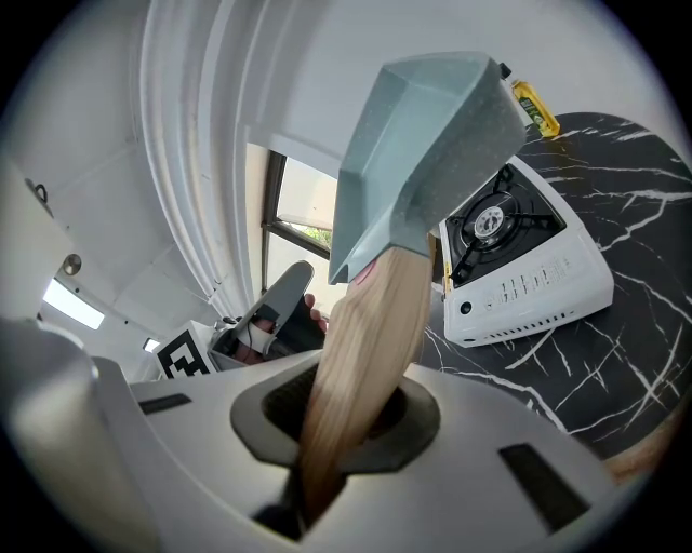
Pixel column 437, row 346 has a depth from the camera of 34 cm.
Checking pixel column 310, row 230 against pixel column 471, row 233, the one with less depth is pixel column 471, row 233.
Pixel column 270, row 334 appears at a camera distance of 15 cm.
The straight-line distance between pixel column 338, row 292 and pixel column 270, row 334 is 226 cm.
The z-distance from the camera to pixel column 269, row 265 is 234 cm.
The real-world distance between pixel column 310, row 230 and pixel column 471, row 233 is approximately 163 cm.
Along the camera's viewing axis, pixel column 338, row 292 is 240 cm out.
